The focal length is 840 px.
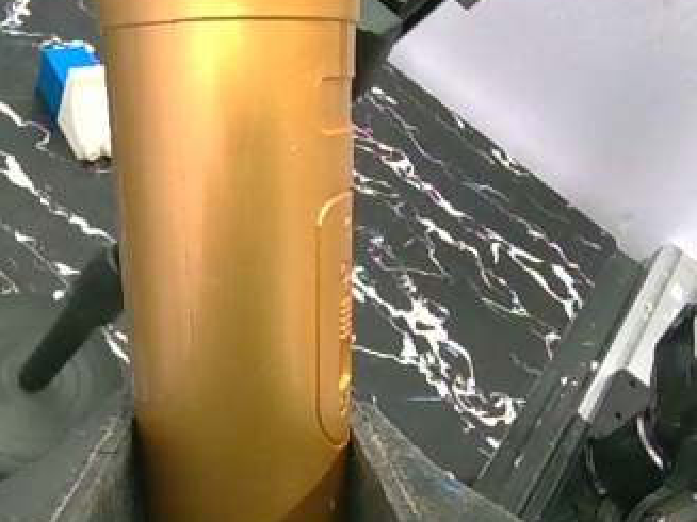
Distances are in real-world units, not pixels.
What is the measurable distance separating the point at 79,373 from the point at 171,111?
37.2 centimetres

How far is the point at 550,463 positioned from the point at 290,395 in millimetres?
505

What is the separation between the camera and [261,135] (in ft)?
0.347

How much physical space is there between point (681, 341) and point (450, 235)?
220mm

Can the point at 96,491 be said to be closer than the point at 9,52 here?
Yes

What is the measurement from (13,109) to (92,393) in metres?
0.234

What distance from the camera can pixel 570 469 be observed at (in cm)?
58.2

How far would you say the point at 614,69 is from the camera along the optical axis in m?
0.738

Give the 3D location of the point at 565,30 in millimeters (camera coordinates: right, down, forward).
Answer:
(181, -193, 739)

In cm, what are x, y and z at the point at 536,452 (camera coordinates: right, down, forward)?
(12.8, 13.2, 58.2)

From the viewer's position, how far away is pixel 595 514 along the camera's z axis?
566mm

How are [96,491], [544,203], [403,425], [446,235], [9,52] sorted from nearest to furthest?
[96,491]
[403,425]
[9,52]
[446,235]
[544,203]

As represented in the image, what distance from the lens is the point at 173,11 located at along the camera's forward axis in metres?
0.101

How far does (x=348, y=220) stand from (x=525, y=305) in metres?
0.573

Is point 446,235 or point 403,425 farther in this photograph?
point 446,235

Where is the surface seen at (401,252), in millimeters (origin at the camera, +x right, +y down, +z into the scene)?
(39, -6, 649)

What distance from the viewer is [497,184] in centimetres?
75.9

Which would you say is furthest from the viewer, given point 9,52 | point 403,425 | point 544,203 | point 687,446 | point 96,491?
point 544,203

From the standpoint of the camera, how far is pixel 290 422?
116 mm

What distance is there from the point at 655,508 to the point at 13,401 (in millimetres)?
417

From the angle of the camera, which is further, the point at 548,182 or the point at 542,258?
the point at 548,182

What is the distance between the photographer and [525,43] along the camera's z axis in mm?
761

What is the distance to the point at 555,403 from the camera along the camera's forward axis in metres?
0.623
